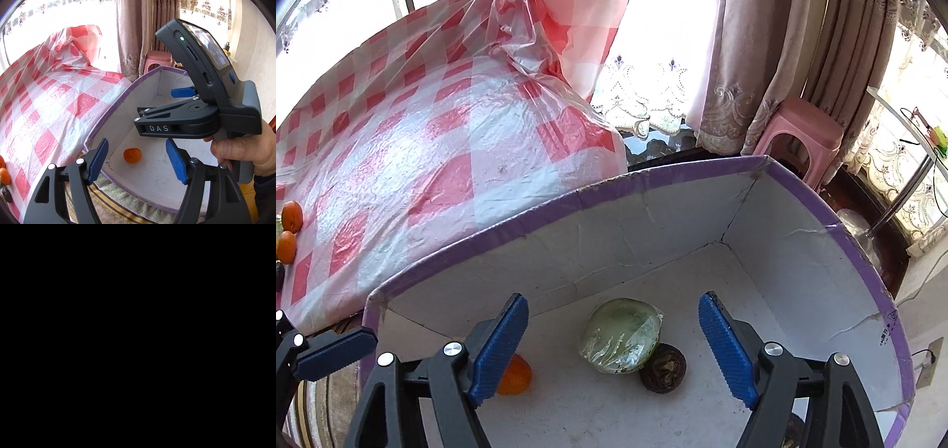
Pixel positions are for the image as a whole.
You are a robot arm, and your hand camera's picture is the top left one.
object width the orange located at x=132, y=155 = 3.9 cm
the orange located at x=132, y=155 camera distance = 20.9 cm
